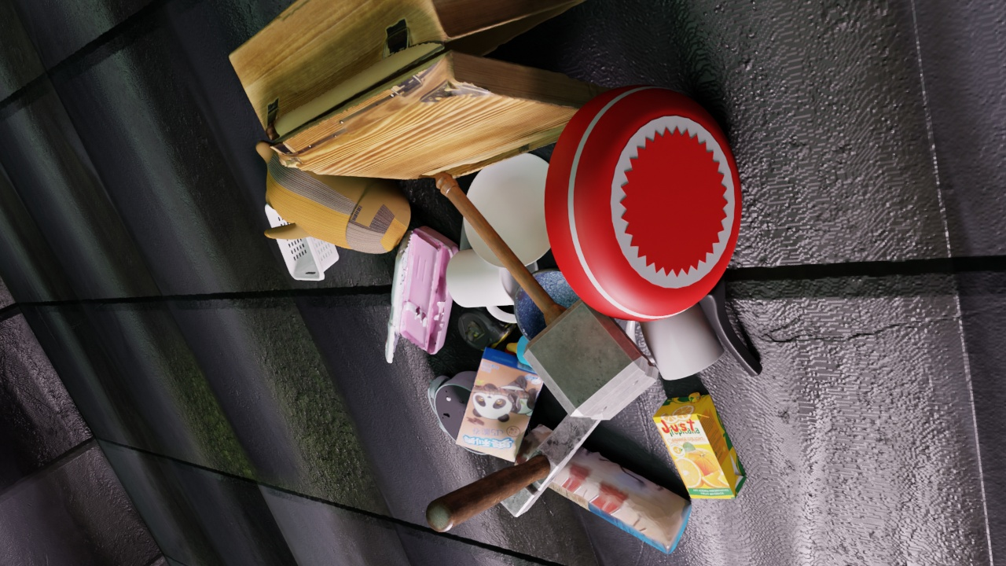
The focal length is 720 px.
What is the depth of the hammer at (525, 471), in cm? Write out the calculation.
Opposite edges: (431, 528), (599, 421)
Physical size across the view ≈ 22.0 cm
Apparent size = √((599 − 431)² + (528 − 421)²) = 199 px
Depth = focal length × physical size / apparent size = 720 × 22.0 / 199 = 79.6 cm
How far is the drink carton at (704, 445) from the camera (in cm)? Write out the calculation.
Opposite edges: (676, 397), (723, 498)
Physical size across the view ≈ 13.0 cm
Apparent size = √((723 − 676)² + (498 − 397)²) = 111 px
Depth = focal length × physical size / apparent size = 720 × 13.0 / 111 = 84.3 cm
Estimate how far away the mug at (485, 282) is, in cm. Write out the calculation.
Opposite edges: (454, 254), (515, 322)
Physical size across the view ≈ 11.5 cm
Apparent size = √((515 − 454)² + (322 − 254)²) = 91 px
Depth = focal length × physical size / apparent size = 720 × 11.5 / 91 = 91.0 cm
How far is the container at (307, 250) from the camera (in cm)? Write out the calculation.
Opposite edges: (264, 212), (338, 258)
Physical size across the view ≈ 13.5 cm
Apparent size = √((338 − 264)² + (258 − 212)²) = 87 px
Depth = focal length × physical size / apparent size = 720 × 13.5 / 87 = 111.7 cm
